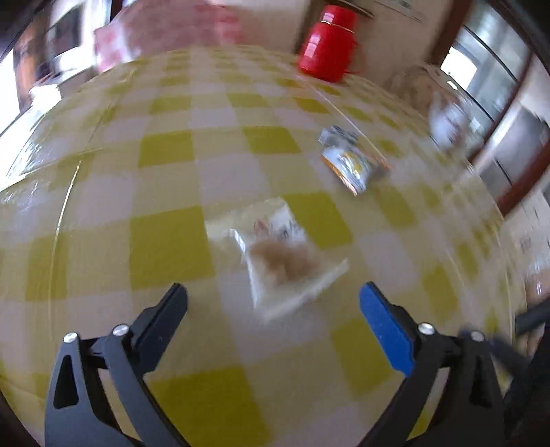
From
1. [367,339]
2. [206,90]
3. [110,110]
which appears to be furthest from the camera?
[206,90]

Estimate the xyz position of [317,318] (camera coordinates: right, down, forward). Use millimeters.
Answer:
(28, 59, 125)

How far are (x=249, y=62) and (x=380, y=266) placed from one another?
0.56m

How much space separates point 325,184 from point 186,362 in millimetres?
187

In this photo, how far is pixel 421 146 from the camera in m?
0.38

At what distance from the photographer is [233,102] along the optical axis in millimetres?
261

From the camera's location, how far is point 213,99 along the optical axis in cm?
25.6

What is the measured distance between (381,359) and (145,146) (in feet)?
0.91

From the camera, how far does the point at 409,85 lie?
2.893 feet

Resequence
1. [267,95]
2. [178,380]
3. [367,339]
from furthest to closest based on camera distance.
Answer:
[267,95] → [367,339] → [178,380]

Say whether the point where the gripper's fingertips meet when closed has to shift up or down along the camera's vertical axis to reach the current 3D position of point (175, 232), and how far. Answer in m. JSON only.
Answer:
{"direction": "up", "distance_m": 0.031}

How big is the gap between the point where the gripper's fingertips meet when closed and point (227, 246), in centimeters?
3.9

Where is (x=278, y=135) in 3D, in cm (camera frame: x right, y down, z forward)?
(0.4, -10.6, 23.0)

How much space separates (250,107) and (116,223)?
227 mm

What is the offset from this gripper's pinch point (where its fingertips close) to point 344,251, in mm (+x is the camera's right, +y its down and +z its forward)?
(55, -15, 29)

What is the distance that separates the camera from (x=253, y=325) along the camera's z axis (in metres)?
0.11

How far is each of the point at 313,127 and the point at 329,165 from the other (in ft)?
0.28

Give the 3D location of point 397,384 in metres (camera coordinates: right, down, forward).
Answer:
(0.091, 0.117, 0.104)

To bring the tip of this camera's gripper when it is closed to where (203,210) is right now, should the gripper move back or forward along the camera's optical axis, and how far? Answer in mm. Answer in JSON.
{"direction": "forward", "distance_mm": 20}

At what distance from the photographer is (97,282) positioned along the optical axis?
0.10m

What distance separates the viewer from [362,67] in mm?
983

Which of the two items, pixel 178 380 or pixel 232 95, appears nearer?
pixel 178 380

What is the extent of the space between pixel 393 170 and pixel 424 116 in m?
0.71

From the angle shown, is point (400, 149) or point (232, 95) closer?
point (232, 95)

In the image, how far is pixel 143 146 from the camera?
175 millimetres

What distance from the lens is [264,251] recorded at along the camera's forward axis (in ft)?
0.41
